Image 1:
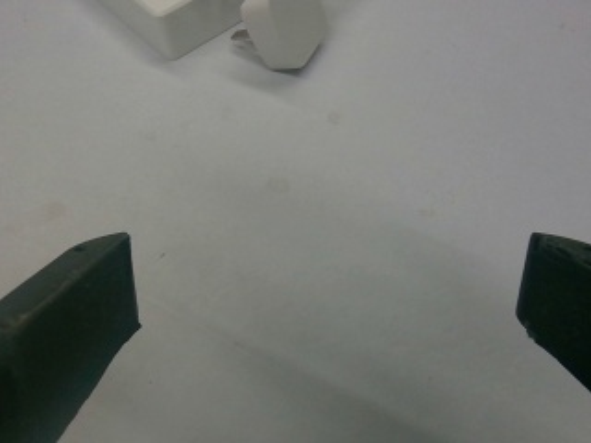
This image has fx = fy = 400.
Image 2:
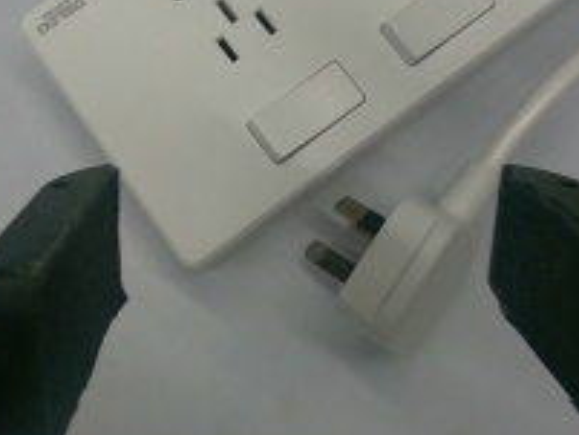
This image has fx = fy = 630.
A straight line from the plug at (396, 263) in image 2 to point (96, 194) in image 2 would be 8.2 cm long.
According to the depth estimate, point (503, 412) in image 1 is 12.4 cm from the camera.
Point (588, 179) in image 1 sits 16.6 cm from the camera.
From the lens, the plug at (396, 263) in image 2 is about 15.1 cm away.
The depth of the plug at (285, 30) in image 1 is 17.4 cm.
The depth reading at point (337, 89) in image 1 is 18.8 cm.
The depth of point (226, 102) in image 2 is 16.1 cm.
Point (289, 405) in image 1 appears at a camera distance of 12.4 cm.
